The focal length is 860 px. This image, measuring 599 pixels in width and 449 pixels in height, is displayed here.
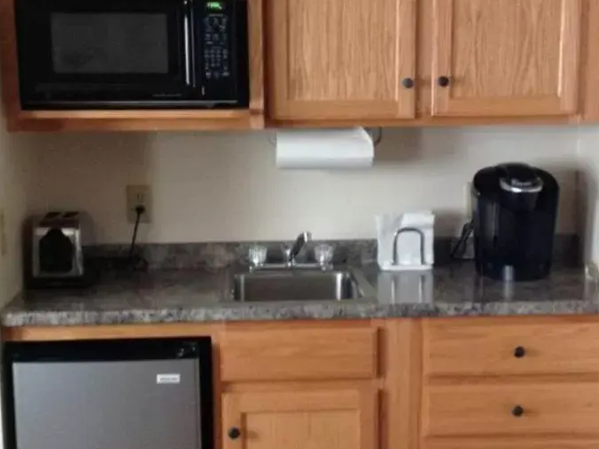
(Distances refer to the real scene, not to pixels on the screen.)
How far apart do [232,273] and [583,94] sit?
1.06 metres

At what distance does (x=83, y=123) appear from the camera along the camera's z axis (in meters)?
2.14

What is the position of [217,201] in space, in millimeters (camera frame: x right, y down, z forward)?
(-237, -65, 2494)

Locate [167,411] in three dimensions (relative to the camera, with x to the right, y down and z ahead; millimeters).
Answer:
(-306, 432, 1969)

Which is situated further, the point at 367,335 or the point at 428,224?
the point at 428,224

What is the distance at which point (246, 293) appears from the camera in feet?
7.96

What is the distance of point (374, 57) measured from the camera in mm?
2193

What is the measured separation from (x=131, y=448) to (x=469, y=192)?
121 cm

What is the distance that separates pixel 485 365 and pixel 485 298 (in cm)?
16

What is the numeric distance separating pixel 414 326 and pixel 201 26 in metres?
0.87

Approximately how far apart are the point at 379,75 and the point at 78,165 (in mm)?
892

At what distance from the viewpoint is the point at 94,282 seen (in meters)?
2.29

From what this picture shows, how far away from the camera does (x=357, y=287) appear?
2.24 metres

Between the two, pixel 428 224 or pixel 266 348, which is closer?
pixel 266 348

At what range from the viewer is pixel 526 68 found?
222 centimetres

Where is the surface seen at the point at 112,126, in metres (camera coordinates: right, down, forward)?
(-0.46, -0.24, 2.14)

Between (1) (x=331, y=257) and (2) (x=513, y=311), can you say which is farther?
(1) (x=331, y=257)

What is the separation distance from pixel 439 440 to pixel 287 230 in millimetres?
786

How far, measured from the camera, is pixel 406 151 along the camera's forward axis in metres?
2.51

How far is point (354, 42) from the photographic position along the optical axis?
2.18 m

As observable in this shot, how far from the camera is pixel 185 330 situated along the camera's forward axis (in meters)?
1.99
